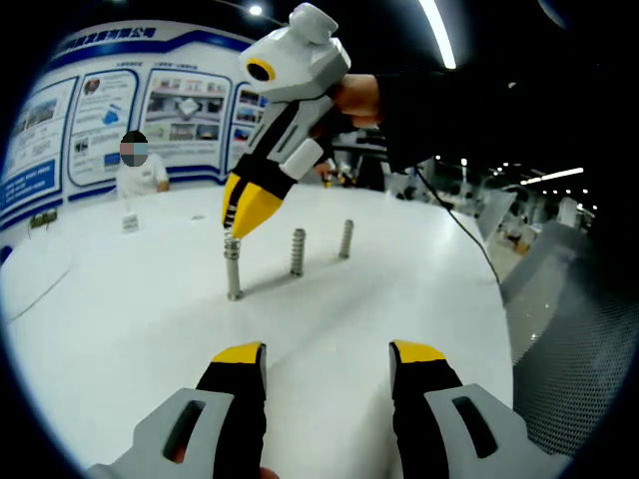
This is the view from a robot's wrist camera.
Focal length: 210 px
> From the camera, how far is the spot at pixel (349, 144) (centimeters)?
236.1 cm
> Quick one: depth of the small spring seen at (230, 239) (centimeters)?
17.2 cm
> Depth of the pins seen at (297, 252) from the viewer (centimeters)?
24.4 cm
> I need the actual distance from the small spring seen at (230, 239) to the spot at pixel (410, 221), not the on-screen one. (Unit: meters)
0.663 m
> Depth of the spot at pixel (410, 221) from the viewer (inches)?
27.7 in
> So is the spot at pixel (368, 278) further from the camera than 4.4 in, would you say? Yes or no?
Yes
